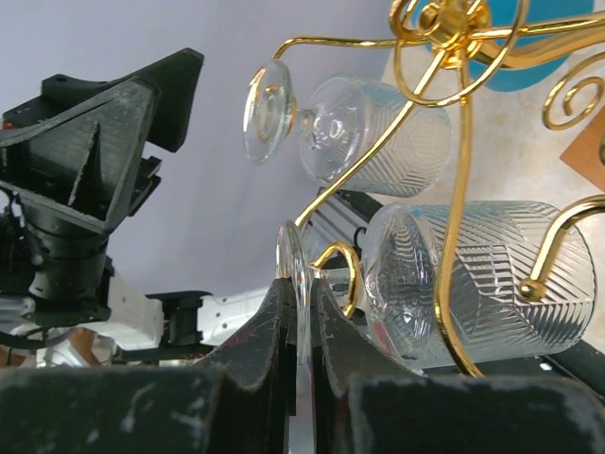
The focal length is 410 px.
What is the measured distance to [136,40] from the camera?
1.877ft

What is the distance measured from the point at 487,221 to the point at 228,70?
571 mm

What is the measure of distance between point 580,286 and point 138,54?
0.61m

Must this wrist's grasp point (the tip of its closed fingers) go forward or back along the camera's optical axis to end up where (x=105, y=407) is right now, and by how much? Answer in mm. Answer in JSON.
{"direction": "back", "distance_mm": 117}

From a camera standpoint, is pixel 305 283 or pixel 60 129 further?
pixel 60 129

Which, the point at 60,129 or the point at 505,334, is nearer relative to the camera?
the point at 505,334

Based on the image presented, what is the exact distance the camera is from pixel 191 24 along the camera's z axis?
1.938 feet

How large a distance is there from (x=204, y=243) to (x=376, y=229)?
62.1cm

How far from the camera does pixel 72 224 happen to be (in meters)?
0.28

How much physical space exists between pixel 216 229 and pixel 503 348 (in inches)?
25.57

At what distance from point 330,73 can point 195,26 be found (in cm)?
23.3

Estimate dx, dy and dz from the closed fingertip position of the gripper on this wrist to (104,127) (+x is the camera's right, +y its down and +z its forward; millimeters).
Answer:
(-102, -73, 64)

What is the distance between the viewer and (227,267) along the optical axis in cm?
79.2

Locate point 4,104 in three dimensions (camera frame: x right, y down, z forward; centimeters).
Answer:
(-39.0, -16.0, 54.2)

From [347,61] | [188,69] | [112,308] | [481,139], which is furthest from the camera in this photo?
[347,61]

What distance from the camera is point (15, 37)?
0.52 m

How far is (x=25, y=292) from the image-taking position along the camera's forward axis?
0.32 meters

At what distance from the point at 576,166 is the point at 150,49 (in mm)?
555

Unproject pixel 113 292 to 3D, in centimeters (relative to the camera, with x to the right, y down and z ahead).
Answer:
(-19.4, 6.8, 42.5)

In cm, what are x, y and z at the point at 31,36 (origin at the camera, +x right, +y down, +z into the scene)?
(-34.3, -24.1, 52.4)

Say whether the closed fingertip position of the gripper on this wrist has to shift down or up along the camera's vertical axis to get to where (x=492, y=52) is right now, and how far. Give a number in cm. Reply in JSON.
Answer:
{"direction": "up", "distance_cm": 8.4}

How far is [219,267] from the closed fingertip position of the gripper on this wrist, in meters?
0.66

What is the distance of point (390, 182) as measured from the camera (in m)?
0.25

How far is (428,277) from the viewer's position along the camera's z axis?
5.45 inches

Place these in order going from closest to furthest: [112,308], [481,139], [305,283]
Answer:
1. [305,283]
2. [112,308]
3. [481,139]

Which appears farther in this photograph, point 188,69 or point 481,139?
point 481,139

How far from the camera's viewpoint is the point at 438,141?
0.814ft
